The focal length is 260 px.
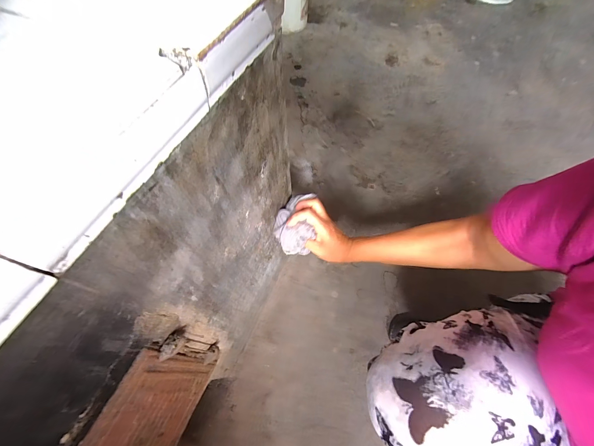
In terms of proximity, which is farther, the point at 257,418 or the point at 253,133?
the point at 257,418

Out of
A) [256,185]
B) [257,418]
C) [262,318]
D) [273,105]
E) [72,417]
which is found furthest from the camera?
[262,318]

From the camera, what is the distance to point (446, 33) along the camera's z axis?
123.0cm

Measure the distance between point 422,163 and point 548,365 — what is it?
2.380 ft

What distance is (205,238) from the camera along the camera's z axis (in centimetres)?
28.3

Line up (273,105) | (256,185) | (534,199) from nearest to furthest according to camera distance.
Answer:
(534,199), (273,105), (256,185)

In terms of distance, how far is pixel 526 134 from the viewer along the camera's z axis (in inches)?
35.78

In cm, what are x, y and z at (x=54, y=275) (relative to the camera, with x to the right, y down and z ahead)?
(-13.3, 2.9, 14.2)

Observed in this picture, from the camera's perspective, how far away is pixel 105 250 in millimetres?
172

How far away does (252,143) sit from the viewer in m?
0.308

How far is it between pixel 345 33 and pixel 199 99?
1.392 m

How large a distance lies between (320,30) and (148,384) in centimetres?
155.6

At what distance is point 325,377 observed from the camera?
585 mm

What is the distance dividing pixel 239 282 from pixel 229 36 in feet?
1.107

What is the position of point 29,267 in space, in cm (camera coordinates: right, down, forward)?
(-13.1, 2.2, 12.7)

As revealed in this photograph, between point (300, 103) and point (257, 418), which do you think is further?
point (300, 103)

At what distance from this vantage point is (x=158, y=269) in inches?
8.94

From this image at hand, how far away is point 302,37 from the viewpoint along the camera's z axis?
1.242 metres

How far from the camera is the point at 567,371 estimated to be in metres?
0.225

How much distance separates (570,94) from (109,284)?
157.6cm

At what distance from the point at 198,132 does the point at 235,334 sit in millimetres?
425

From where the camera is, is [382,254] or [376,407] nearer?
[376,407]

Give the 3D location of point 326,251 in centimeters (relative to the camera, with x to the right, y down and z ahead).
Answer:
(5.7, 5.6, 50.5)
